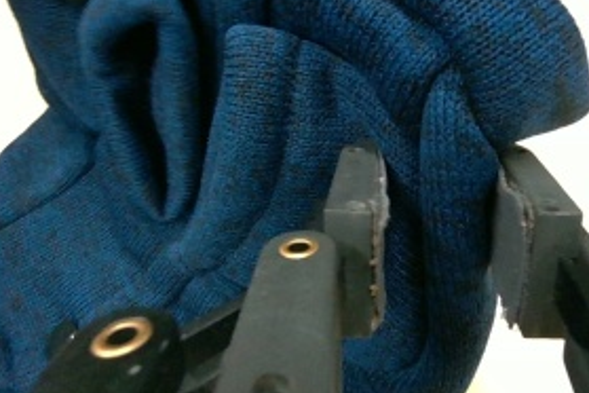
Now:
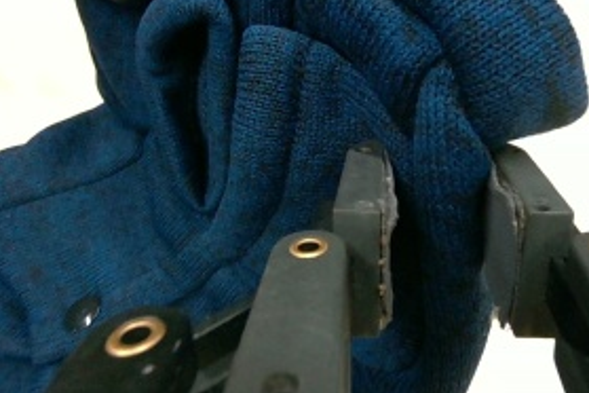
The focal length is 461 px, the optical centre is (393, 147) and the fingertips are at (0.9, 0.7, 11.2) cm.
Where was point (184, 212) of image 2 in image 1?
[146, 223]
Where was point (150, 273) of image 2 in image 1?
[122, 291]
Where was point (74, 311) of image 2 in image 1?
[53, 338]
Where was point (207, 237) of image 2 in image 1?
[181, 248]
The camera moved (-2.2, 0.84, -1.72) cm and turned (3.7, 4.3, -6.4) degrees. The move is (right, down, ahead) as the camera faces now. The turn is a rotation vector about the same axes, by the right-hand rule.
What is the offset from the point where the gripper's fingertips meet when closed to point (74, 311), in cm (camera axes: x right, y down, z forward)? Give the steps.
In image 1: (53, 338)
Lens distortion: small
Without the rotation = (53, 338) rotated by (-3.7, -4.3, 6.4) degrees = (-38, 342)
Parallax in x = -38 - 74 = -112 px
Pixels from centre = -38 - 393 = -431 px
Depth = (focal length * move right - pixels from centre * move ahead) / parallax = (461 * (-2.2) - (-431) * (-1.72)) / (-112) = (-1014.2 - 741.32) / (-112) = -1755.52 / (-112) = 15.7 cm
Right of the camera = (x - centre x) * depth / focal length = (74 - 393) * 15.7 / 461 = -10.9 cm
Down from the camera = (y - centre y) * depth / focal length = (311 - 147) * 15.7 / 461 = 5.6 cm
Offset = (right, down, depth) - fingertips = (-10.9, 5.6, 15.7) - (0.9, 0.7, 11.2) = (-11.8, 4.9, 4.5) cm
If I closed now, would that point be between the fingertips? no
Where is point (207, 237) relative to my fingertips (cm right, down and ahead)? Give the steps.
In image 1: (181, 248)
Lens distortion: small
Without the rotation = (181, 248) rotated by (-3.7, -4.3, 6.4) degrees = (122, 257)
Parallax in x = 122 - 207 = -85 px
Pixels from centre = 122 - 393 = -271 px
Depth = (focal length * move right - pixels from centre * move ahead) / parallax = (461 * (-2.2) - (-271) * (-1.72)) / (-85) = (-1014.2 - 466.12) / (-85) = -1480.32 / (-85) = 17.4 cm
Right of the camera = (x - centre x) * depth / focal length = (207 - 393) * 17.4 / 461 = -7.0 cm
Down from the camera = (y - centre y) * depth / focal length = (237 - 147) * 17.4 / 461 = 3.4 cm
Offset = (right, down, depth) - fingertips = (-7.0, 3.4, 17.4) - (0.9, 0.7, 11.2) = (-7.9, 2.7, 6.2) cm
If I closed now, would that point be between the fingertips? no
